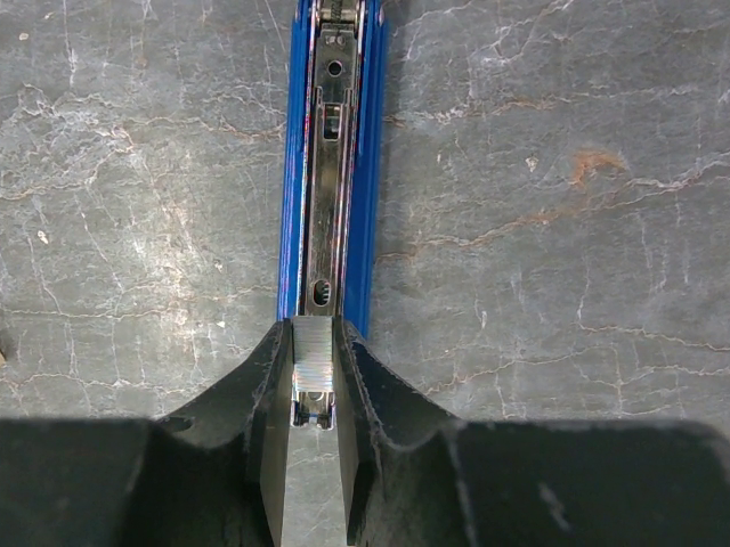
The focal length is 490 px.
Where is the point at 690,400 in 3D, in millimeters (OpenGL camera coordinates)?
(130, -51, -209)

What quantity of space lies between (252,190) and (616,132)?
13.1 centimetres

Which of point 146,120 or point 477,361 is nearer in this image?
point 146,120

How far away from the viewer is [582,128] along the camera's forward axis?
0.589ft

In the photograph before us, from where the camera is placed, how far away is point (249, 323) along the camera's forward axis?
0.197 m

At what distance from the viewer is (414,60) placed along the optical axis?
0.172 metres

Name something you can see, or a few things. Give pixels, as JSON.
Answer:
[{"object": "short silver staple strip", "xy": [313, 362]}]

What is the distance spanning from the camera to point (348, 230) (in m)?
0.151

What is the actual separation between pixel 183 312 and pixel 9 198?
82 mm

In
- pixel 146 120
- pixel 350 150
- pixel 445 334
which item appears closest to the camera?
pixel 350 150

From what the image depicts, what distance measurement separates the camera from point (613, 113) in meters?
0.178

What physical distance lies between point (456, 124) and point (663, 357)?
123mm

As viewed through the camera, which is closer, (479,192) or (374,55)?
(374,55)

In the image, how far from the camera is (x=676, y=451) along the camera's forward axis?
35 millimetres

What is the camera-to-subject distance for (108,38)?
0.549 ft

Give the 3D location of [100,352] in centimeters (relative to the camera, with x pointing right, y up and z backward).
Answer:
(-11.3, -3.4, -20.0)

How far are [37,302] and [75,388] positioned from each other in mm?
41

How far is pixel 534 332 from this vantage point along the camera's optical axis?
0.200 meters
